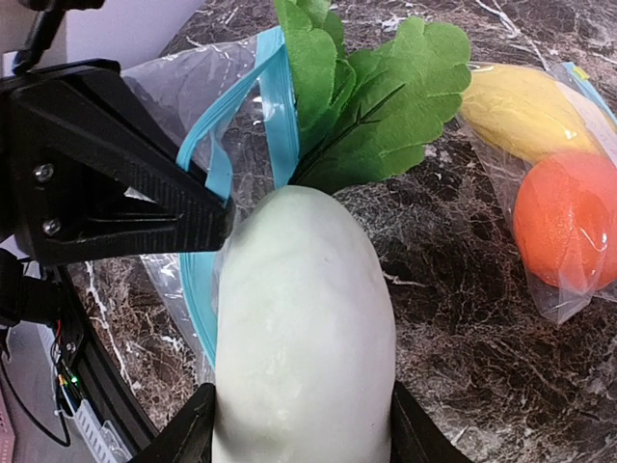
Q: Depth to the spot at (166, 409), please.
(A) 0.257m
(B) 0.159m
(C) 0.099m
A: A
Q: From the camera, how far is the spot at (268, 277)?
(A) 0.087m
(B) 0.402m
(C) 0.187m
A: A
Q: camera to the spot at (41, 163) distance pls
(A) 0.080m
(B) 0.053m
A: A
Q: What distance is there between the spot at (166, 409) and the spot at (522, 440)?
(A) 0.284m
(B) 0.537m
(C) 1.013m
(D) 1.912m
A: A
